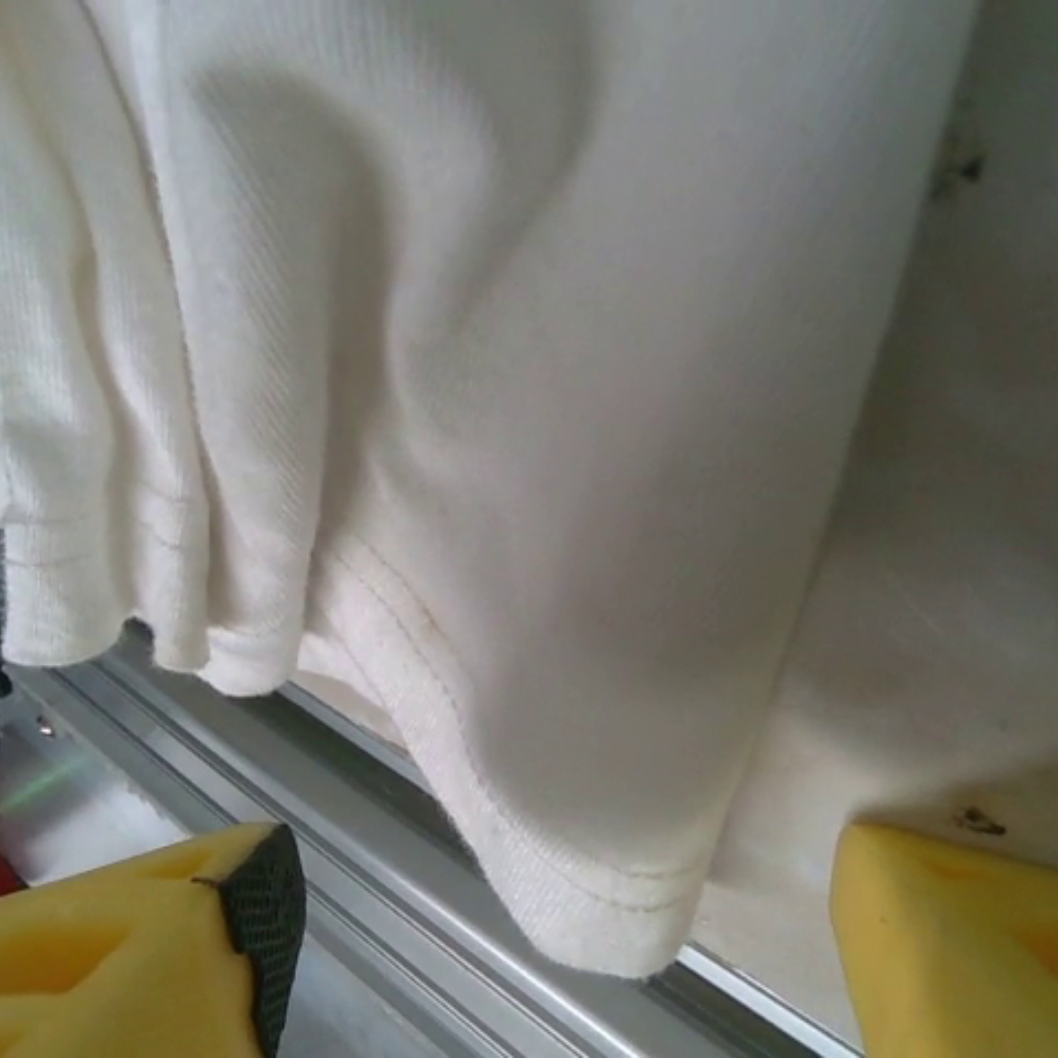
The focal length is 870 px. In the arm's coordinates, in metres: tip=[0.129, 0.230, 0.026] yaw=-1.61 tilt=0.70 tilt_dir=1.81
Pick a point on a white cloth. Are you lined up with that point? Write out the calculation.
White cloth: pixel (413, 351)
Going straight down, the gripper lands at: (568, 866)
Error right in the picture ~ -0.031 m
Error up in the picture ~ 0.046 m
Picture right, in the arm's axes = (cos(yaw), sin(yaw)) = (cos(-1.61), sin(-1.61)) = (-0.039, -0.999)
Picture up, in the arm's axes = (-sin(yaw), cos(yaw)) = (0.999, -0.039)
Move = error right * picture right + error up * picture up = -0.031 * (-0.039, -0.999) + 0.046 * (0.999, -0.039) = (0.047, 0.029) m
New position = tip + move = (0.129, 0.230) + (0.047, 0.029) = (0.176, 0.259) m
Distance to move = sqrt(0.047**2 + 0.029**2) = 0.055 m
Lined up (within 0.02 m)? 0.055 >= 0.02, so no
